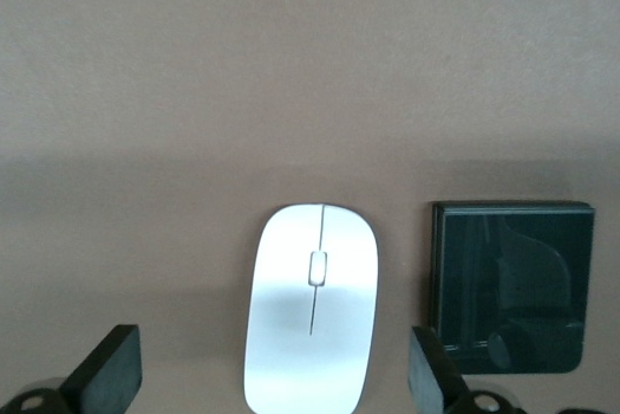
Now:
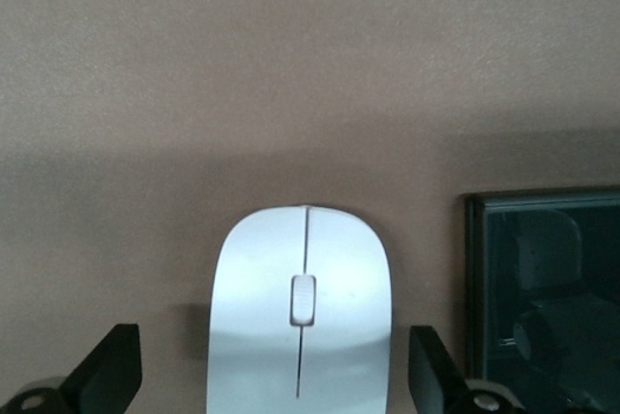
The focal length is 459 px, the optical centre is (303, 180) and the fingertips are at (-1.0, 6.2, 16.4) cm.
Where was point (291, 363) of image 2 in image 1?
[307, 309]
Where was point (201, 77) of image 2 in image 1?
[252, 111]
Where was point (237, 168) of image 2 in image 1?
[274, 176]
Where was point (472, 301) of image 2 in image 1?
[434, 278]
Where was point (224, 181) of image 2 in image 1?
[264, 184]
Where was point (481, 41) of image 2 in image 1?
[449, 96]
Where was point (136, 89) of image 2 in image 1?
[204, 115]
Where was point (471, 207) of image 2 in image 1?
[436, 211]
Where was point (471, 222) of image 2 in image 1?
[436, 222]
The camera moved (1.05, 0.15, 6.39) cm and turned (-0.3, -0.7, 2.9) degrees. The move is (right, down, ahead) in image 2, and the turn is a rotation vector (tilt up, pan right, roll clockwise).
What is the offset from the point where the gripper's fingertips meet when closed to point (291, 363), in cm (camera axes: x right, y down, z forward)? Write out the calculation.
Match in image 1: (307, 309)
Lens distortion: small
With the camera's turn undone = (307, 309) rotated by (0.3, 0.7, -2.9) degrees = (319, 306)
Shift in y = 306 - 363 = -57 px
Pixels from centre = 306 - 180 = 126 px
Depth = (focal length * move down - pixels from centre * move ahead) / shift = (459 * 0.15 - 126 * 6.39) / (-57) = (68.85 - 805.14) / (-57) = -736.29 / (-57) = 12.9 cm
Right of the camera = (x - centre x) * depth / focal length = (291 - 303) * 12.9 / 459 = -0.3 cm
Down from the camera = (y - centre y) * depth / focal length = (363 - 180) * 12.9 / 459 = 5.1 cm
From the fingertips = (right, down, depth) - fingertips = (-0.3, 5.1, 12.9) - (-1.0, 6.2, 16.4) = (0.7, -1.1, -3.5) cm
Between the fingers? maybe
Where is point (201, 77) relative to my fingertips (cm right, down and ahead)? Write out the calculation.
Match in image 1: (252, 111)
Lens distortion: small
With the camera's turn undone = (252, 111) rotated by (0.3, 0.7, -2.9) degrees = (254, 111)
Shift in x = 254 - 201 = 53 px
Pixels from centre = 254 - 303 = -49 px
Depth = (focal length * move right - pixels from centre * move ahead) / shift = (459 * 1.05 - (-49) * 6.39) / 53 = (481.95 - (-313.11)) / 53 = 795.06 / 53 = 15.0 cm
Right of the camera = (x - centre x) * depth / focal length = (201 - 303) * 15.0 / 459 = -3.3 cm
Down from the camera = (y - centre y) * depth / focal length = (77 - 180) * 15.0 / 459 = -3.4 cm
From the fingertips = (right, down, depth) - fingertips = (-3.3, -3.4, 15.0) - (-1.0, 6.2, 16.4) = (-2.3, -9.6, -1.4) cm
Between the fingers? no
